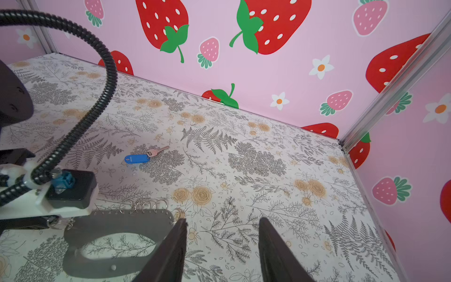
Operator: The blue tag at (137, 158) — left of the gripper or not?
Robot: yes
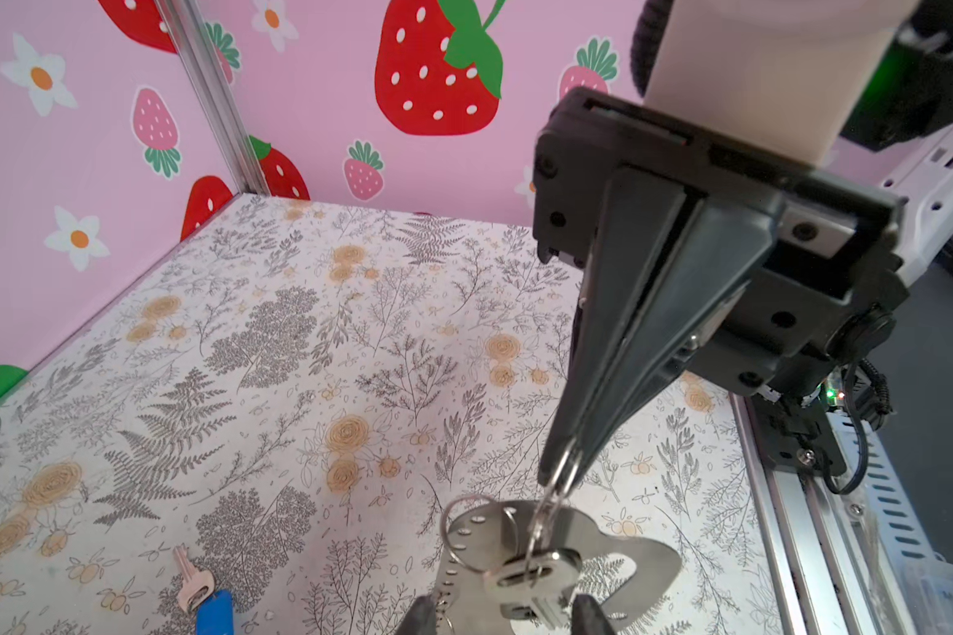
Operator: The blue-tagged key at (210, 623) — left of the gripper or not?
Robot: yes
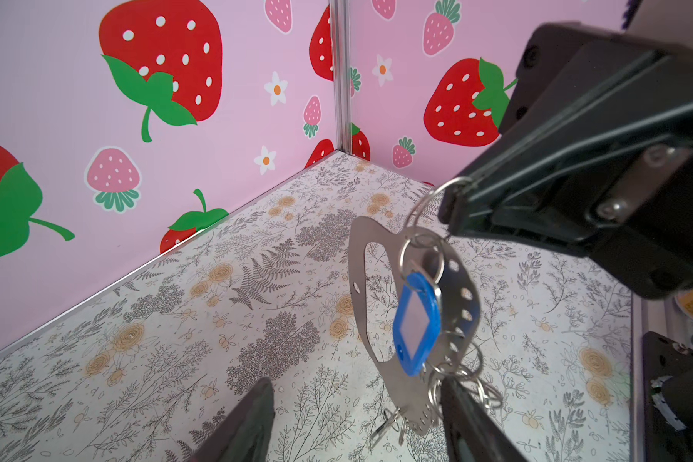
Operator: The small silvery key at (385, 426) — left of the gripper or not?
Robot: no
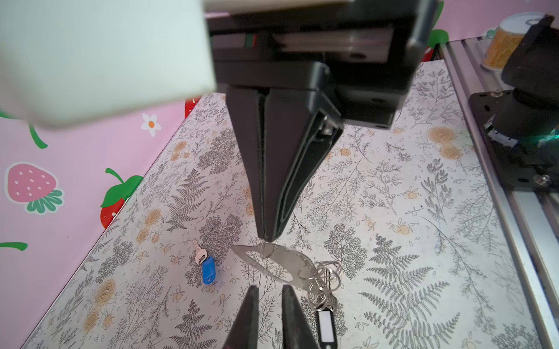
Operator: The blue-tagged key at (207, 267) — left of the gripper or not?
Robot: yes
